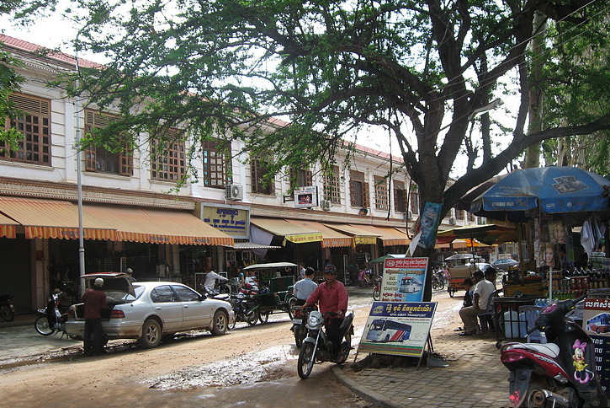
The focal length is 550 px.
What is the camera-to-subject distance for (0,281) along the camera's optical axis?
56.2 feet

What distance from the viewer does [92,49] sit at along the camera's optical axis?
926 cm

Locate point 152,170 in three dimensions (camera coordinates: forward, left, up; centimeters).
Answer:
(2116, 585, 128)

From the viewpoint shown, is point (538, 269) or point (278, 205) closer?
point (538, 269)

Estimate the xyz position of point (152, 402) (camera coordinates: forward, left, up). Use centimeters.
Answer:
(686, 190, -247)

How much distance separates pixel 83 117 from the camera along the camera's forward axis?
18589 mm

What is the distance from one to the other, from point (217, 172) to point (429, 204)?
16.0m

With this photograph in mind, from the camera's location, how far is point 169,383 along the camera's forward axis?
810cm

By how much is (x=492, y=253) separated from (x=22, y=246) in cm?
5221

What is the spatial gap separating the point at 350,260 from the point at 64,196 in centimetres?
2003

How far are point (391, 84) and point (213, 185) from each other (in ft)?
48.7

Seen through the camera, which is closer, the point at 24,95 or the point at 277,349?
the point at 277,349

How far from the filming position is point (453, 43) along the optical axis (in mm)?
10143

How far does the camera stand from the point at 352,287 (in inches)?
1265

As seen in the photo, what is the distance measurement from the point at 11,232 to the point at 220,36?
8.68 m

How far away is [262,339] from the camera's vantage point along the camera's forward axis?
13.1 m

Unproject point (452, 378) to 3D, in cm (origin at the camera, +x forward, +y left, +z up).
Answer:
(729, -196, -233)

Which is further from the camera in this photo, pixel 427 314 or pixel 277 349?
pixel 277 349

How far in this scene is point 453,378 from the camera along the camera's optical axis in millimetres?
7337

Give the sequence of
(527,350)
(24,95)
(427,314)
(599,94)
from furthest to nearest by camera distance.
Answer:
(24,95) > (599,94) > (427,314) > (527,350)

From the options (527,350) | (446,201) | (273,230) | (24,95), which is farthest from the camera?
(273,230)

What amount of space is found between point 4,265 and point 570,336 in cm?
1696

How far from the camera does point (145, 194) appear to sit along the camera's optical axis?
20578 mm
